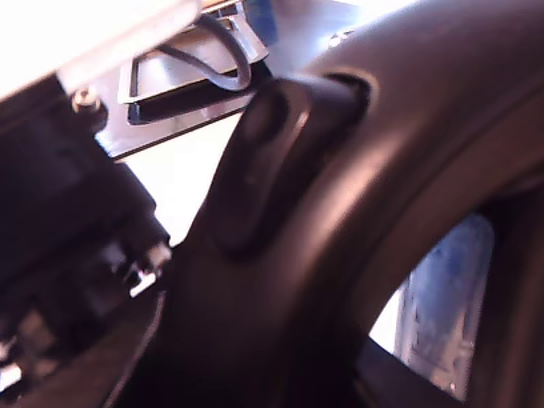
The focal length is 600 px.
[request] Depth of the black handle near column 324, row 211 from the viewer in meters? Leave out the unit.
[reply] 0.082
[request] Given the point at column 406, row 202 and the point at column 542, row 290, return the one farther from the camera.
[reply] point at column 542, row 290
[request] Estimate the distance that separates the point at column 372, row 250 and the black handle near column 324, row 211. (Unit: meters) Leave out the unit.
[reply] 0.008
[request] Judging from the image, how far is the point at column 272, row 311 from the point at column 327, row 196 in meters? Leave out the unit.
[reply] 0.018
[request] Tell me how far into the scene the point at column 438, row 131 sits, measured from the camera. (Unit: meters) Leave out the unit.
[reply] 0.081
[request] How far away from the viewer does the point at column 372, row 250 sit in meters? Leave out the unit.
[reply] 0.082
[request] Taking depth into account, what's the distance between the point at column 406, row 202 and the point at column 438, row 131 in meters? Leave out the unit.
[reply] 0.010
[request] What is the true 3D distance from the point at column 491, row 94 to the point at column 542, row 290 in meters? Leave out the unit.
[reply] 0.043
